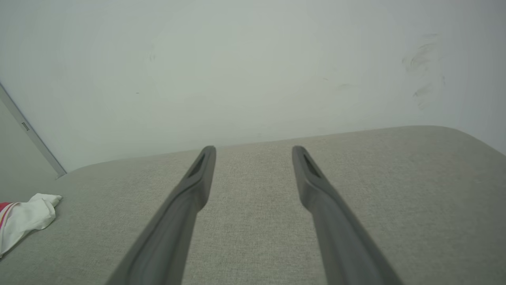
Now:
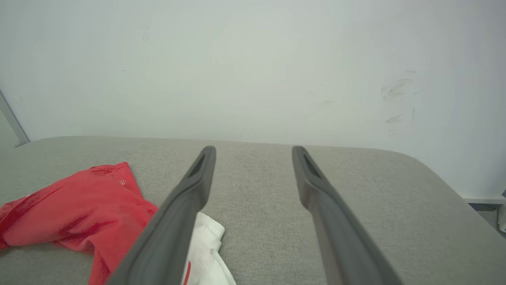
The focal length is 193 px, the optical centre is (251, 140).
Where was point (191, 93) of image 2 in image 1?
[204, 102]
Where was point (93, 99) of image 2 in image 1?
[116, 125]
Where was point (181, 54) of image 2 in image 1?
[187, 66]
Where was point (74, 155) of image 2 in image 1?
[104, 180]
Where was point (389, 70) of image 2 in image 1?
[407, 38]
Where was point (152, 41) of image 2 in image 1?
[159, 60]
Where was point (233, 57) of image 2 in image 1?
[238, 58]
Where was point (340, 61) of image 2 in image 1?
[350, 40]
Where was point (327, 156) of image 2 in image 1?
[353, 142]
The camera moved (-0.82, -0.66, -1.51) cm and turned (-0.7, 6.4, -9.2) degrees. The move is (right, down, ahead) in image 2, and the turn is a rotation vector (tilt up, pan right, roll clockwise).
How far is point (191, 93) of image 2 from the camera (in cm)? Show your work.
Same point in image 1: (204, 102)
Lens distortion: small
Without the rotation = (204, 102) rotated by (0.7, -6.4, 9.2) degrees = (188, 89)
Parallax in y = 89 - 93 = -4 px, too small to triangulate
Depth by eye ≈ 61.6 cm
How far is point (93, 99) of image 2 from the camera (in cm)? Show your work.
Same point in image 1: (116, 125)
Lens distortion: small
Without the rotation = (116, 125) rotated by (0.7, -6.4, 9.2) degrees = (86, 96)
Parallax in x = 86 - 93 = -7 px, too small to triangulate
Depth by eye ≈ 66.7 cm
